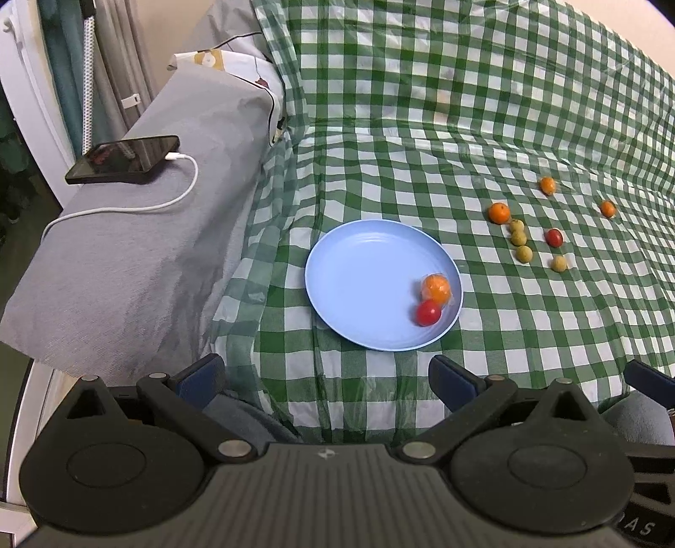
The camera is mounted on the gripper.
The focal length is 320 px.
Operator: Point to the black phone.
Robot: (125, 159)
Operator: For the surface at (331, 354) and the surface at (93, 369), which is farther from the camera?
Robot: the surface at (331, 354)
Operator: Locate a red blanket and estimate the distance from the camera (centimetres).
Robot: I don't see a red blanket.
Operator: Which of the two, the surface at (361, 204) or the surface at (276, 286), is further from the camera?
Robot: The surface at (361, 204) is further away.
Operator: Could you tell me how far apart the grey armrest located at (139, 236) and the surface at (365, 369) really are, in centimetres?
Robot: approx 27.0 centimeters
